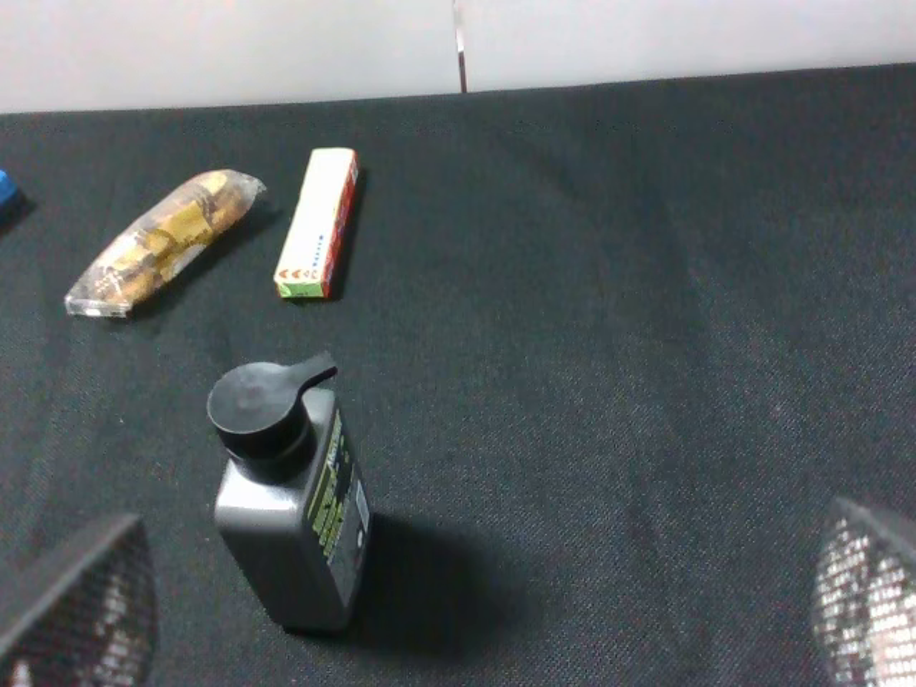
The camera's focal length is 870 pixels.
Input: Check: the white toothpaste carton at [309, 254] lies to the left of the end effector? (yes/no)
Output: yes
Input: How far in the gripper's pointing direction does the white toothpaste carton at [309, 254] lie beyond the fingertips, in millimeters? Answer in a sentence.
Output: The remaining forward travel before the fingers are even with the white toothpaste carton at [309, 254] is 416 mm.
